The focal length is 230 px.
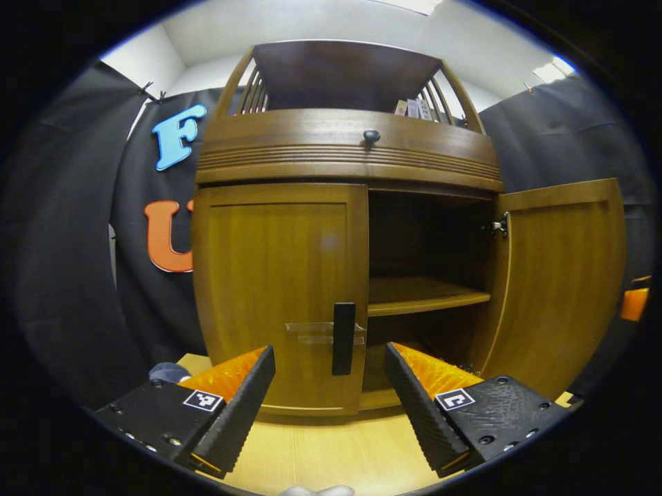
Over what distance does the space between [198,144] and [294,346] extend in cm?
87.5

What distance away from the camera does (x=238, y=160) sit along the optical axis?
0.297 metres

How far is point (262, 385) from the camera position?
0.355 ft

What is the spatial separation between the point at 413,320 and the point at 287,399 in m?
0.531

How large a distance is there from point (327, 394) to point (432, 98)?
940mm

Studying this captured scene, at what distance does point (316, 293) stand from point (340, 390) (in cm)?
23.4

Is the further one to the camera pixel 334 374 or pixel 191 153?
pixel 191 153

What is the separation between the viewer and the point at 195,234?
0.295 metres

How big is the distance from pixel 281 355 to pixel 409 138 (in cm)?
46.4

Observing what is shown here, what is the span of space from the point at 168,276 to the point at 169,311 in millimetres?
160

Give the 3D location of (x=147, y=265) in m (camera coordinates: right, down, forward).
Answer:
(-0.708, 0.073, 0.633)

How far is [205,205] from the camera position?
0.967 ft

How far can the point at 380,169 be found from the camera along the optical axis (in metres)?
0.310

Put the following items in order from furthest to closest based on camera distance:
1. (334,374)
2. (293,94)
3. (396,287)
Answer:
1. (293,94)
2. (396,287)
3. (334,374)

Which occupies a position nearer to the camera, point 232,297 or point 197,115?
point 232,297

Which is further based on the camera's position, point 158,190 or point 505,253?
point 158,190

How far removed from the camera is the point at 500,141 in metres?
0.759

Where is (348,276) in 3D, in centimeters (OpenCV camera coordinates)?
(2.6, 4.8, 32.1)

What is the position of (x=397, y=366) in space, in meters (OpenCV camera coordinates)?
(0.042, 0.085, 0.117)

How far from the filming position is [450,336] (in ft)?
1.572

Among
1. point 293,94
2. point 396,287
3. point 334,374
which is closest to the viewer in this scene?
point 334,374

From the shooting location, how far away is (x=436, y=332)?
0.569m

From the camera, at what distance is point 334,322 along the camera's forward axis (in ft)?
0.975
